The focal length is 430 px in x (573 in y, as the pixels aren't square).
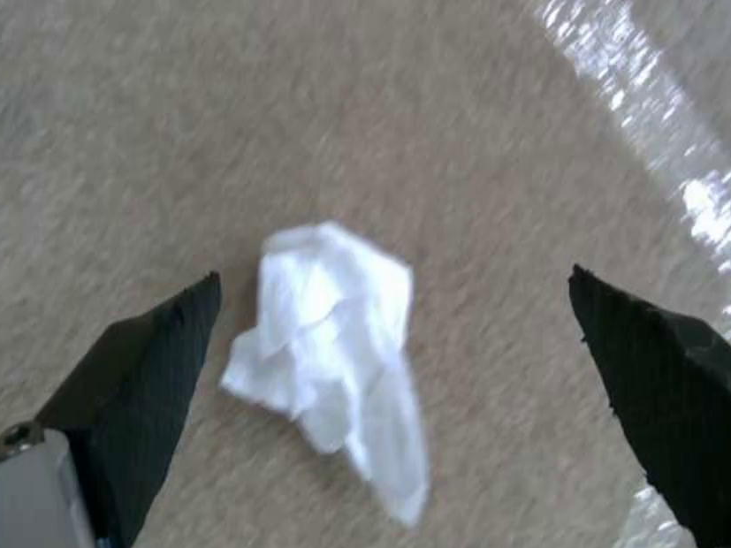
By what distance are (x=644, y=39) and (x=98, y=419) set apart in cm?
29.1

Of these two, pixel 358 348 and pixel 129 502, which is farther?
pixel 358 348

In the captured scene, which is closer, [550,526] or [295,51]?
[295,51]

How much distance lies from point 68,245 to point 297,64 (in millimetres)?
107

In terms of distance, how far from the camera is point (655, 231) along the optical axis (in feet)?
0.829

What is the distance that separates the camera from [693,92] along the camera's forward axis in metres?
0.257

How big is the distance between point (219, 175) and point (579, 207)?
0.186 metres

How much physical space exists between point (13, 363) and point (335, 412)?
124 mm

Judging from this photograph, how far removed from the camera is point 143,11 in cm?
17.0

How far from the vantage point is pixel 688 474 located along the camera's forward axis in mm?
83

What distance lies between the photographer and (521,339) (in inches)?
9.00

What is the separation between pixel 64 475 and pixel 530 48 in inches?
9.15

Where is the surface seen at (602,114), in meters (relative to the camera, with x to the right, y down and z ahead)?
(0.130, -0.066, 0.238)

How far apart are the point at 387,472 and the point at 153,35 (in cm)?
16.8

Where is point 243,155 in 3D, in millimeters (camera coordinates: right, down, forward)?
(-52, -38, 184)

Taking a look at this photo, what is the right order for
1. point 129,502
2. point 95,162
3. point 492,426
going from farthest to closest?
point 492,426, point 95,162, point 129,502

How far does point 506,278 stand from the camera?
224 mm

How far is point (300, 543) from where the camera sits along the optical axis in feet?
0.647

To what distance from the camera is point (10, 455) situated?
6.4 centimetres

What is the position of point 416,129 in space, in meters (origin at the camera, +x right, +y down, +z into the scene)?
(0.024, -0.051, 0.206)

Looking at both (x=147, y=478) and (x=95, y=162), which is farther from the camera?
(x=95, y=162)

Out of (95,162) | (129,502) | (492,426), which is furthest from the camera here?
(492,426)

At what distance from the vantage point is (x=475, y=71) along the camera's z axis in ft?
0.702
